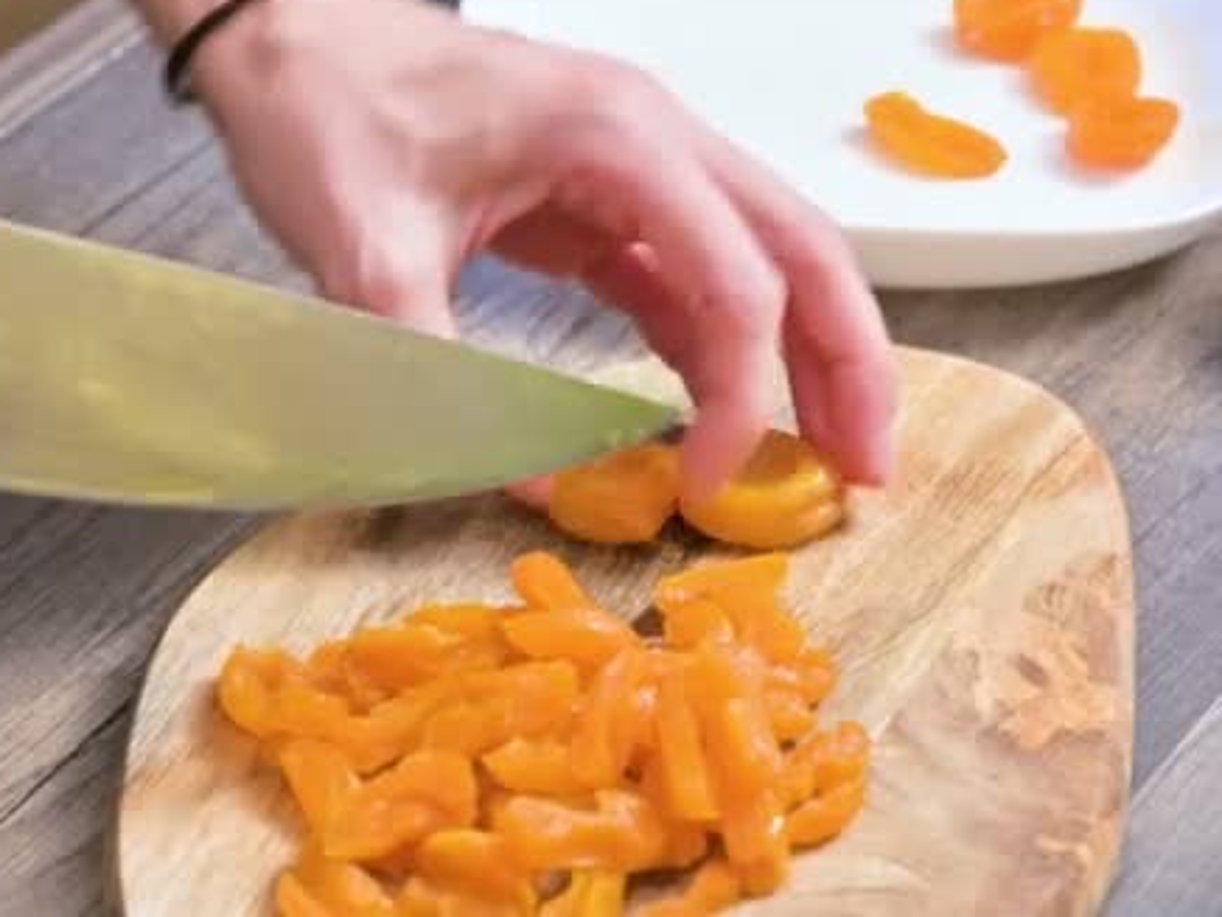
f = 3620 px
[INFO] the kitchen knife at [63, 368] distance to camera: 66 centimeters.
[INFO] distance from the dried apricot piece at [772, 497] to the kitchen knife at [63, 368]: 15 centimeters.
